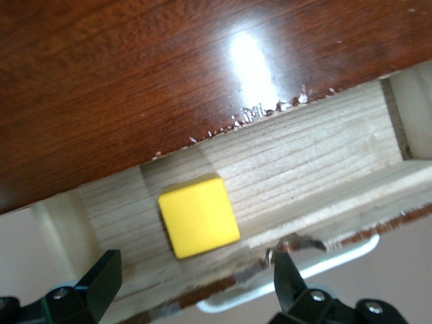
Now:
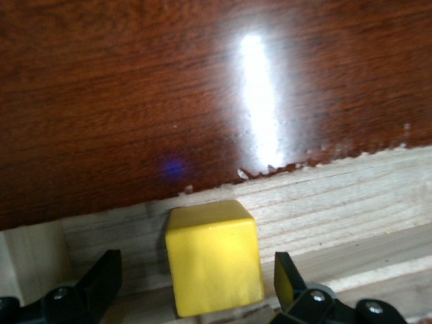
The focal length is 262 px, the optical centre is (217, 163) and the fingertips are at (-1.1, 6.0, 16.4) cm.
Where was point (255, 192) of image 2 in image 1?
[230, 163]
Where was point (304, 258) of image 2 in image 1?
[278, 211]
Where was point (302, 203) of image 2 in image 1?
[271, 167]
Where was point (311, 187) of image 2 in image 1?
[276, 153]
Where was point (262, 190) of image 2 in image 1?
[236, 161]
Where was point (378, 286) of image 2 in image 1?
[333, 219]
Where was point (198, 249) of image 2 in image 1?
[183, 205]
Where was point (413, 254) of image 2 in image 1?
[361, 190]
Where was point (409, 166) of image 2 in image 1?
[356, 123]
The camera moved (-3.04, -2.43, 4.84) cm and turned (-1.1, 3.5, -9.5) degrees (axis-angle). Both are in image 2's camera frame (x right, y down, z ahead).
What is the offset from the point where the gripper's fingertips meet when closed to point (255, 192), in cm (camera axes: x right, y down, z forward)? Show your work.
Match in image 1: (230, 163)
Lens distortion: small
Corrected for the turn = (230, 163) rotated by (1.1, -3.5, 9.5) degrees = (214, 159)
Parallax in x = 214 − 255 = -41 px
Pixels from centre = 214 − 217 = -3 px
Depth = (focal length × move right − pixels from centre × move ahead) / parallax = (262 × (-3.04) − (-3) × 4.84) / (-41) = (-796.48 − (-14.52)) / (-41) = -781.96 / (-41) = 19.1 cm
Right of the camera = (x − centre x) × depth / focal length = (255 − 217) × 19.1 / 262 = 2.8 cm
Down from the camera = (y − centre y) × depth / focal length = (192 − 163) × 19.1 / 262 = 2.1 cm
Offset = (right, down, depth) − fingertips = (2.8, 2.1, 19.1) − (-1.1, 6.0, 16.4) = (3.9, -3.9, 2.7) cm
Between the fingers? no
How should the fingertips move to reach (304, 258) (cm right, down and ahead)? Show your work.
Match in image 1: (278, 211)
Lens distortion: small
Corrected for the turn = (278, 211) rotated by (1.1, -3.5, 9.5) degrees = (253, 213)
Parallax in x = 253 − 304 = -51 px
Pixels from centre = 253 − 217 = 36 px
Depth = (focal length × move right − pixels from centre × move ahead) / parallax = (262 × (-3.04) − 36 × 4.84) / (-51) = (-796.48 − 174.24) / (-51) = -970.72 / (-51) = 19.0 cm
Right of the camera = (x − centre x) × depth / focal length = (304 − 217) × 19.0 / 262 = 6.3 cm
Down from the camera = (y − centre y) × depth / focal length = (258 − 163) × 19.0 / 262 = 6.9 cm
Offset = (right, down, depth) − fingertips = (6.3, 6.9, 19.0) − (-1.1, 6.0, 16.4) = (7.4, 0.9, 2.6) cm
Between the fingers? no
